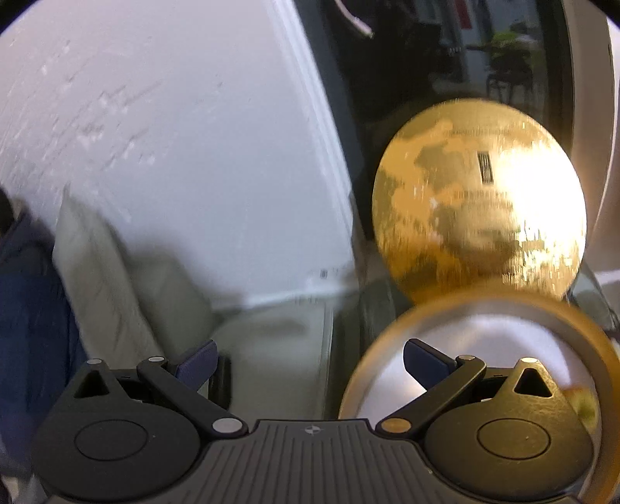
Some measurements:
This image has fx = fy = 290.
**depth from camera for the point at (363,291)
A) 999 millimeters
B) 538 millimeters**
B

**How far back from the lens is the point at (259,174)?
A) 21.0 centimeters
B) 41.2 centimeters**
B

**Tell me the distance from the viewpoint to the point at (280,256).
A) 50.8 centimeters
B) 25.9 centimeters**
A

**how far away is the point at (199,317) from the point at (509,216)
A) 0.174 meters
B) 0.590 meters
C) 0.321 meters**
B

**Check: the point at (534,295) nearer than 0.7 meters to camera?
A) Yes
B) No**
A

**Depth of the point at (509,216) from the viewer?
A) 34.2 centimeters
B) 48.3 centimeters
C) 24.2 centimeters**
A

